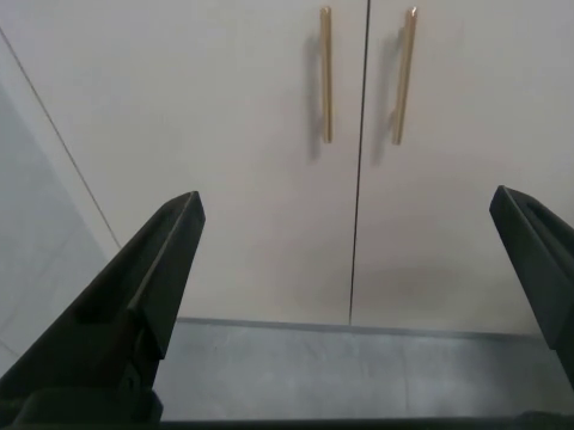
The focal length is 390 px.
**camera to the cabinet doors at (352,142) distance pls
(1) 47.0 centimeters
(2) 97.6 centimeters
(3) 22.6 centimeters**
1

**Need depth of the spot at (11,43) from the camera.
(1) 6.2 centimeters
(2) 11.9 centimeters
(3) 22.7 centimeters
(4) 43.6 centimeters**
4

**The spot at (65,282): less than 38 centimeters from camera?
(1) Yes
(2) No**
2

**Is the spot at (423,17) farther from the camera than the spot at (56,105), or is it the other way around?
(1) the spot at (56,105)
(2) the spot at (423,17)**
1

**What's the 3D distance the spot at (11,43) to the cabinet doors at (352,142)?
(1) 20.8 centimeters
(2) 38.5 centimeters**
2

**How far off is the spot at (531,182) from whoever took this picture?
(1) 95.2 centimeters
(2) 190.4 centimeters
(3) 381.0 centimeters
(4) 47.6 centimeters**
4

